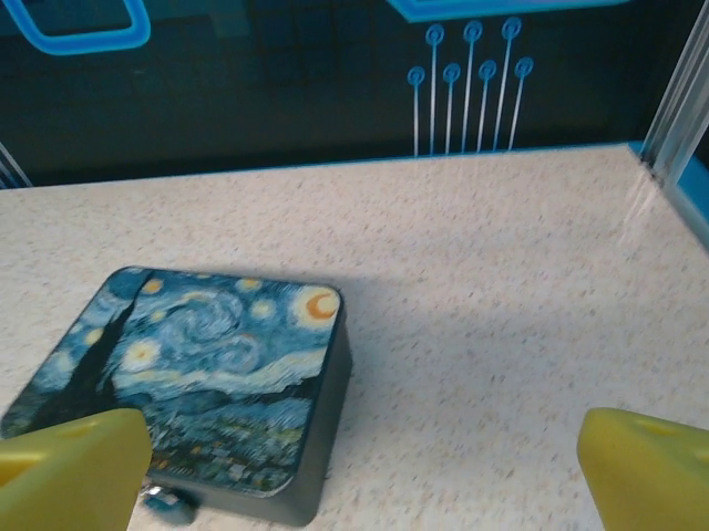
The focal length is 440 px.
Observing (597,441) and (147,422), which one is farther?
(147,422)

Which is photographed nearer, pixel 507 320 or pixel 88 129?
pixel 507 320

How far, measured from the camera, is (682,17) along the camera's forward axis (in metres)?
0.41

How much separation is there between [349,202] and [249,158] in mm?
160

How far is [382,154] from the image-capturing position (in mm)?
523

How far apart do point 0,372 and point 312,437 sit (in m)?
0.30

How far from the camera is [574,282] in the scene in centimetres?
35.8

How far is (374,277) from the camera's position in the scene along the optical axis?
0.38 m

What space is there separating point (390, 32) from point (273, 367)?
0.35m

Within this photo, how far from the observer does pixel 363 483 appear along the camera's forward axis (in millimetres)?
267

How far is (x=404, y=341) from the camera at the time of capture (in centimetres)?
33.5

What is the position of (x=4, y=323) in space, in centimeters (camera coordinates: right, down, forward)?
(-31.7, 4.9, 38.8)

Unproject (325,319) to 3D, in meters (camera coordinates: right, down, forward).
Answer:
(-0.019, 0.030, 0.261)

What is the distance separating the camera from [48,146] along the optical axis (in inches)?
20.69

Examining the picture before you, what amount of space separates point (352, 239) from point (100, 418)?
0.34m

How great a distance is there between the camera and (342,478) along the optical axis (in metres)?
0.27

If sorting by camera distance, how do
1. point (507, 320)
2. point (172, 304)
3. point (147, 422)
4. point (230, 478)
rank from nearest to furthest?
point (230, 478) → point (147, 422) → point (172, 304) → point (507, 320)
